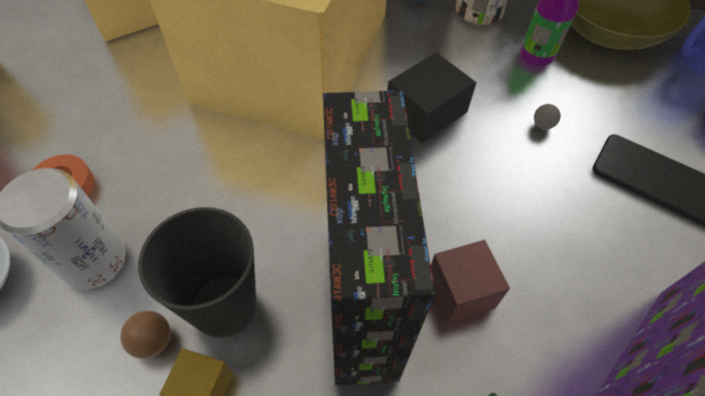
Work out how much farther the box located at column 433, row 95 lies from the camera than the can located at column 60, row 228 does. ~169 mm.
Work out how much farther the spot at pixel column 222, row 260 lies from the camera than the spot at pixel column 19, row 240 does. ~71 mm.
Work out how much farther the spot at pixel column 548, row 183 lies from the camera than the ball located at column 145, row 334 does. ~146 mm.
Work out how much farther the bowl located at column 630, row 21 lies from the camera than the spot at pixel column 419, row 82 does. ~147 mm.
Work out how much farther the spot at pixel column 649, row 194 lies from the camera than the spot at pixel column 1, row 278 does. ~89 mm.
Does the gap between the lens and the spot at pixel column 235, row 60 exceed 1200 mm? No.
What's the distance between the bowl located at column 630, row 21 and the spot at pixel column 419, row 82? ~383 mm.
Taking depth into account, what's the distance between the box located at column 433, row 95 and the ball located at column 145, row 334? ~392 mm.
